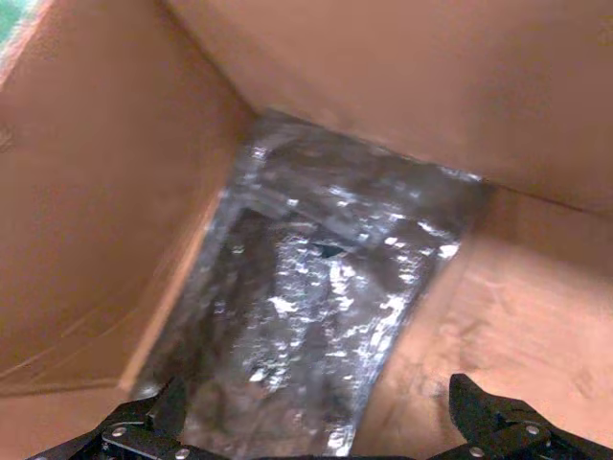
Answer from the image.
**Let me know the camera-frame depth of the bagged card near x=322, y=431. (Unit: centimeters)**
21.4 cm

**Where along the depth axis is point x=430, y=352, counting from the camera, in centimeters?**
21.7 cm

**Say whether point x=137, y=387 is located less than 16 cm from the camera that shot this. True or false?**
false

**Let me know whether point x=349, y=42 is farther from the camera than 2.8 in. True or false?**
true

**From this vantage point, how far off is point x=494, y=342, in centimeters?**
20.8 cm

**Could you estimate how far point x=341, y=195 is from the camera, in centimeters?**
24.9 cm

